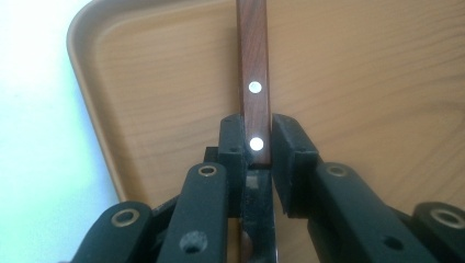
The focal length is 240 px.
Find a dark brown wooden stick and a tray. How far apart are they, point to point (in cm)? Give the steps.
Dark brown wooden stick: pixel (253, 92), depth ≈ 10.1 cm
Tray: pixel (366, 57), depth ≈ 16.2 cm
Difference in the image plane ≈ 9.0 cm
Depth difference = 16.2 − 10.1 = 6.1 cm
Total distance = √(difference in the image plane² + depth difference²) = √(9.0² + 6.1²) = 10.9 cm
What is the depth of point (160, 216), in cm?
6.6
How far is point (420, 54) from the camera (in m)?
0.173
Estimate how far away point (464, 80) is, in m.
0.170
